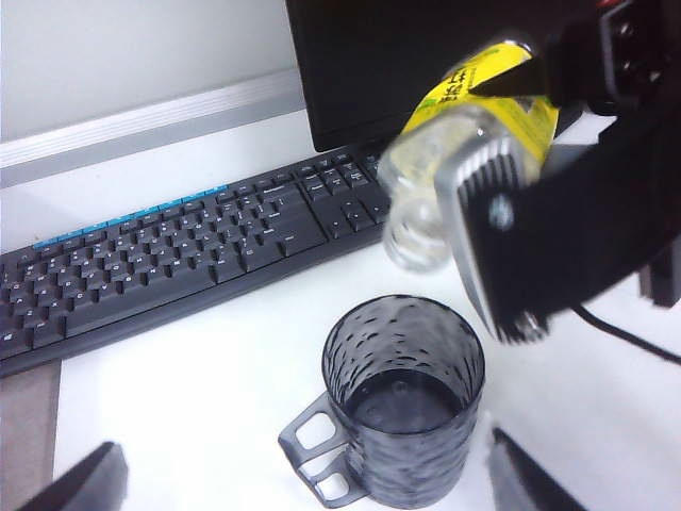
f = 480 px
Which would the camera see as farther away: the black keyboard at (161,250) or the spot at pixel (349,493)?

The black keyboard at (161,250), I'd say.

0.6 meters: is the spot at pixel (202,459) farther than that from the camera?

No.

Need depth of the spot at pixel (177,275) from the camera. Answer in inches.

15.5 inches from the camera.

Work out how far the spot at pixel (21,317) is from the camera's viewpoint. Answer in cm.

It's 37.8 centimeters away.

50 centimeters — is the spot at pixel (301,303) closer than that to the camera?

Yes.

